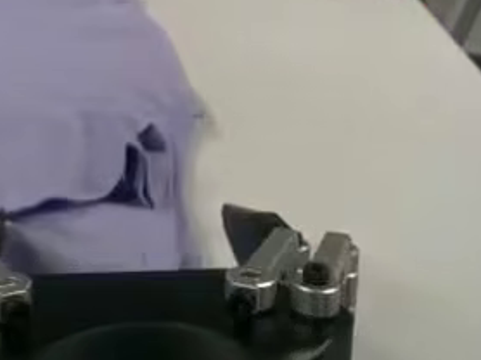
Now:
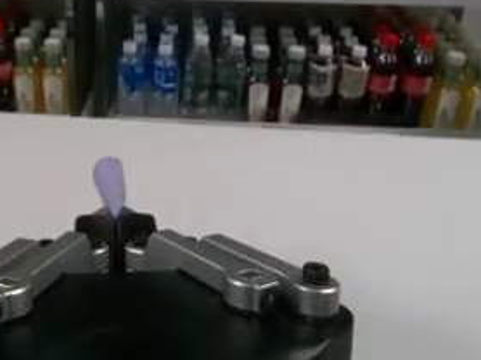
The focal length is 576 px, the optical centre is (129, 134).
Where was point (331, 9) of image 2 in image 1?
out of view
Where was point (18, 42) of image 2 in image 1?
out of view
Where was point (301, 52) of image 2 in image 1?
out of view
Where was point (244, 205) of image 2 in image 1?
[167, 10]
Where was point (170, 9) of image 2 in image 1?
out of view
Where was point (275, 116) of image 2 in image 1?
hidden
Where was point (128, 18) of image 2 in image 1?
out of view
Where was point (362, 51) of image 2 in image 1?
out of view
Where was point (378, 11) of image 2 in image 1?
out of view
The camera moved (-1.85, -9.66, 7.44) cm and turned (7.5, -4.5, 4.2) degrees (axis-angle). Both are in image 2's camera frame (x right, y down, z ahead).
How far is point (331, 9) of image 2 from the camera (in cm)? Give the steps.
In image 1: out of view, so can't triangulate
Depth ≈ 148.1 cm
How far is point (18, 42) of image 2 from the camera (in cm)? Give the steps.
In image 1: out of view, so can't triangulate
Depth ≈ 135.4 cm
